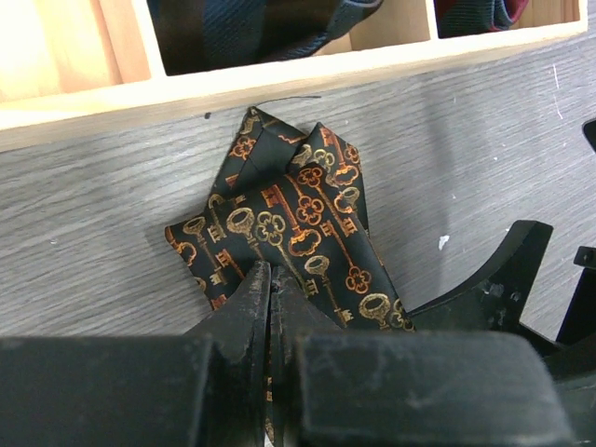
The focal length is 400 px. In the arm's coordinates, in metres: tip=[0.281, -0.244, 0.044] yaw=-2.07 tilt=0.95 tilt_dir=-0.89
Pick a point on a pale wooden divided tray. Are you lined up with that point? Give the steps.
Pale wooden divided tray: pixel (13, 74)
Spot straight below the gripper: (238, 265)
Offset right in the image ≈ -0.081 m
Offset up in the image ≈ 0.067 m
Image right, in the arm's axes = (cos(yaw), sin(yaw)) = (cos(-2.07), sin(-2.07)) = (-0.479, -0.878)
Image up, in the arm's axes = (-sin(yaw), cos(yaw)) = (0.878, -0.479)
Move = offset right × image right + offset up × image up = -0.081 × (-0.479, -0.878) + 0.067 × (0.878, -0.479) = (0.098, 0.039) m
New position = tip + move = (0.281, -0.244) + (0.098, 0.039) = (0.379, -0.205) m
Length of the move = √(0.098² + 0.039²) = 0.105 m
Lined up (within 0.02 m)? 0.105 ≥ 0.02, so no
